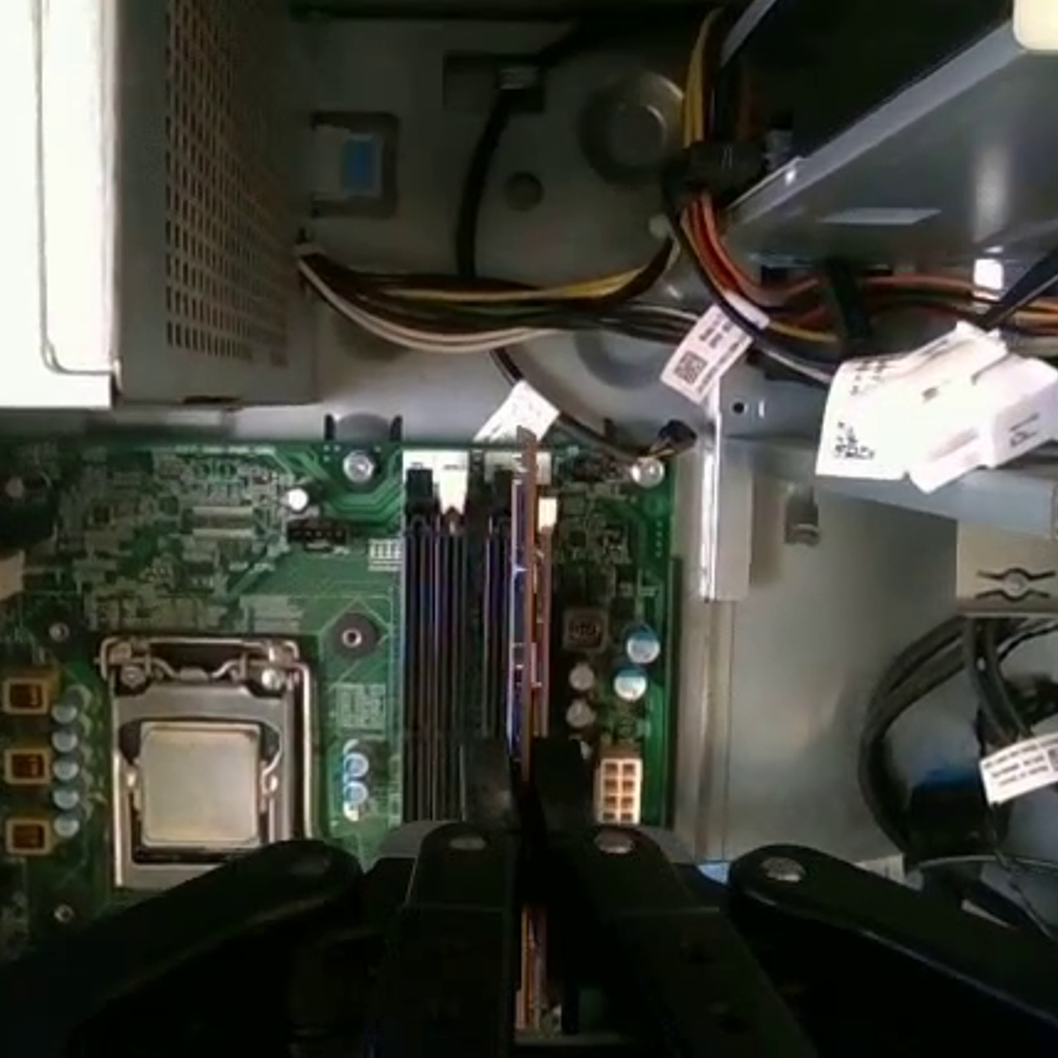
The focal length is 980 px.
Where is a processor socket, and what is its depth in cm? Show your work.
Pixel: (208, 710)
Edges: (111, 764), (306, 751)
Span in pixels = sqrt((306 - 111)^2 + (764 - 751)^2) = 195 px
Physical span: about 5.0 cm
Depth = focal length * physical span / span in pixels = 980 * 5.0 / 195 = 25.1 cm
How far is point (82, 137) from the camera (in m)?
0.100
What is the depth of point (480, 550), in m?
0.242
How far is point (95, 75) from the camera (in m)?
0.100
